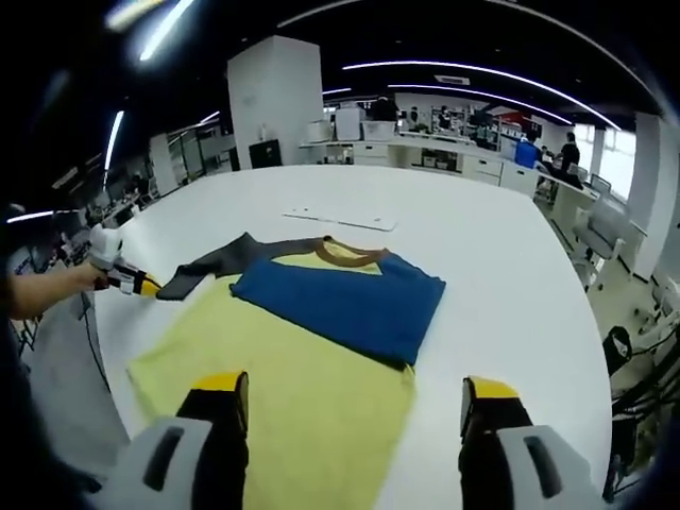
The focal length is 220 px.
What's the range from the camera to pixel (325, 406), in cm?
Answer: about 18.9 cm
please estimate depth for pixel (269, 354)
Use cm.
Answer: about 23.7 cm
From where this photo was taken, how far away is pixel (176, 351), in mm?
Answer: about 233 mm
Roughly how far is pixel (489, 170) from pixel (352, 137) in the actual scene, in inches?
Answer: about 55.4 in
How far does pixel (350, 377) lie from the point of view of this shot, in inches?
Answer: about 8.4 in
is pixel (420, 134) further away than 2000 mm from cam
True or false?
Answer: true
